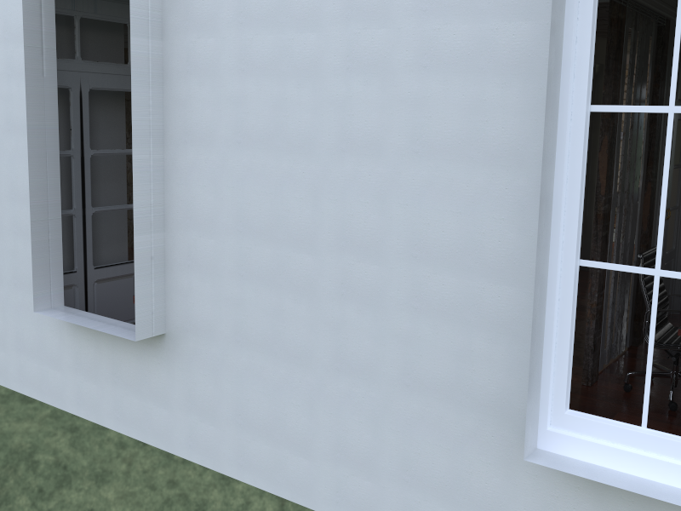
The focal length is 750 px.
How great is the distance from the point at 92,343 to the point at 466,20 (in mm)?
3033

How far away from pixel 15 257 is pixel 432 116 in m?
3.27

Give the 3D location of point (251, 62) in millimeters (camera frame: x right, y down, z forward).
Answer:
(-429, -930, 3620)

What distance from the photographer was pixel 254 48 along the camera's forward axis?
3.60m

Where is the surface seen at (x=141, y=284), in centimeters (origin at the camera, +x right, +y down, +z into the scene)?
(-106, 15, 406)

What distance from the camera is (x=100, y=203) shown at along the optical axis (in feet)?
20.2

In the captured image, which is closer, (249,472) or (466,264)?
(466,264)

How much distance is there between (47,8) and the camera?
175 inches

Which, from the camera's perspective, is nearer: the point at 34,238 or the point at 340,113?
the point at 340,113

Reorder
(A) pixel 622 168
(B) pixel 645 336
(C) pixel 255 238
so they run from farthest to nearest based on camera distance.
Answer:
(A) pixel 622 168 > (B) pixel 645 336 > (C) pixel 255 238

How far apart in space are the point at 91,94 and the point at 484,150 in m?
4.01

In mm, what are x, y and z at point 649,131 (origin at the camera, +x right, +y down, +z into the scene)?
(2596, -1039, 6234)

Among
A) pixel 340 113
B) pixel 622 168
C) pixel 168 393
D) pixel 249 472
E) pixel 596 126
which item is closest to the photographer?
pixel 340 113

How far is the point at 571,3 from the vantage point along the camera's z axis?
255cm

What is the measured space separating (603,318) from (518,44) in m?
3.47

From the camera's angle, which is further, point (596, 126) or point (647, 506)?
point (596, 126)

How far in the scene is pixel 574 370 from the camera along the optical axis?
19.3 ft

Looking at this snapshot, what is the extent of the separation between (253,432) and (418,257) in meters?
1.40

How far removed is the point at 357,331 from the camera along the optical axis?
345 centimetres

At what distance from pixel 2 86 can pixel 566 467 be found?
4.15 m

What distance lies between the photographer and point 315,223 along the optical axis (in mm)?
3515

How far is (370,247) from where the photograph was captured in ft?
11.0

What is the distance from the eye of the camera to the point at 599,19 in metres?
7.68
